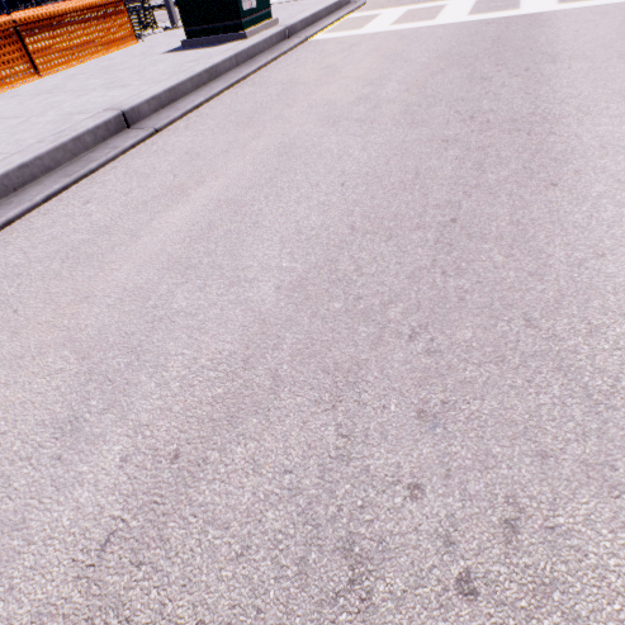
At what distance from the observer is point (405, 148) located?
3.43 meters

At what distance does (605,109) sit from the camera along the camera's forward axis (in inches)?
136

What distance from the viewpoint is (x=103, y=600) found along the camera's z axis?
116 cm

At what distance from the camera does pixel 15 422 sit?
172cm

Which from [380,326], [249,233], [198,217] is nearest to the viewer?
[380,326]

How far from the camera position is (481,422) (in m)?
1.47

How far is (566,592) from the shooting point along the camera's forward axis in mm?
1070

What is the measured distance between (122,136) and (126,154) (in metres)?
0.47

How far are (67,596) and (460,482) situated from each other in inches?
50.1

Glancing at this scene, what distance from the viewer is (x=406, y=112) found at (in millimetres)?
4113

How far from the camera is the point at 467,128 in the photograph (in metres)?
3.57

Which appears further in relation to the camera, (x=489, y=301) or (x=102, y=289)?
(x=102, y=289)

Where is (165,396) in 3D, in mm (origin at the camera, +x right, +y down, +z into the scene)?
(-646, 368, 1736)

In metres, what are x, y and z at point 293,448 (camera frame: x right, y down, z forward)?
(-0.07, 0.50, 1.47)

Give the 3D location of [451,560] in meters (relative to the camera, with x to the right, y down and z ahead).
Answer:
(0.39, 0.71, 1.15)

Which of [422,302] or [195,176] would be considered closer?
[422,302]

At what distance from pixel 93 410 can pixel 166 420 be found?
371 mm

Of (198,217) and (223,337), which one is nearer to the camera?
(223,337)

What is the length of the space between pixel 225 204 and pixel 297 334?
1.61m

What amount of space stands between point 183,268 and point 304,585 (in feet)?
6.21

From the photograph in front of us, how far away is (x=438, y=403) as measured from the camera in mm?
1547

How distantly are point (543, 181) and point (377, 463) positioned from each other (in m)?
2.27

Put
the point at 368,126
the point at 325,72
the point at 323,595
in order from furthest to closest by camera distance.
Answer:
the point at 325,72, the point at 368,126, the point at 323,595
